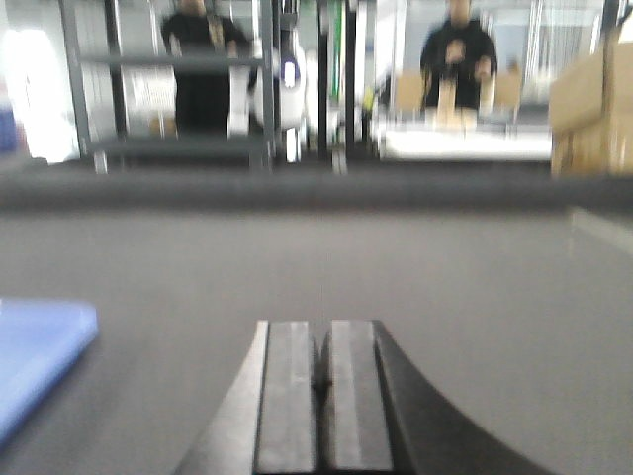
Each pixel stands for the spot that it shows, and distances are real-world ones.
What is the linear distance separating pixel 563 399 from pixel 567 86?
846mm

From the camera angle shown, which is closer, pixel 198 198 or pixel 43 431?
pixel 43 431

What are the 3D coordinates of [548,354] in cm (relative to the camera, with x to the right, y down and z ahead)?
(22.6, 13.0, 47.0)

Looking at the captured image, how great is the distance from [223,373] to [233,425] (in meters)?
0.39

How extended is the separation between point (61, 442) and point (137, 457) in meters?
0.06

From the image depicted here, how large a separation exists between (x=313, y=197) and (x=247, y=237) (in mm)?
212

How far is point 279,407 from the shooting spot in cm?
8.4

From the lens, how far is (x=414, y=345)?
0.50m

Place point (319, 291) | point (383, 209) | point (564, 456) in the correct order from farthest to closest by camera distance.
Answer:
point (383, 209) → point (319, 291) → point (564, 456)

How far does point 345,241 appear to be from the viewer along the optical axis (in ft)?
2.61

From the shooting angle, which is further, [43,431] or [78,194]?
[78,194]

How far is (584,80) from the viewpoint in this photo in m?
0.98

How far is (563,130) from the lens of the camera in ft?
3.75

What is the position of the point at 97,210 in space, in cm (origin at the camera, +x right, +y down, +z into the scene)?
(-43.6, -2.0, 98.2)

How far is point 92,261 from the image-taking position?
715 mm

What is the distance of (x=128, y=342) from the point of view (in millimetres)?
493

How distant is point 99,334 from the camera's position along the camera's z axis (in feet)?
1.69

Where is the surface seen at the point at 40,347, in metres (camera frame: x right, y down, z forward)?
(-0.253, 0.118, 0.452)

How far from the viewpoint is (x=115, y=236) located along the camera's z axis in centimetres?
84.0

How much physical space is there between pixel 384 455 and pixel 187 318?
0.50 metres

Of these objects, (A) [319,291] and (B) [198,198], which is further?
(B) [198,198]

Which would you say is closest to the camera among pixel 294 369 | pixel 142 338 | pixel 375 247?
pixel 294 369

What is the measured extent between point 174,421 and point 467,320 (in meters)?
0.33
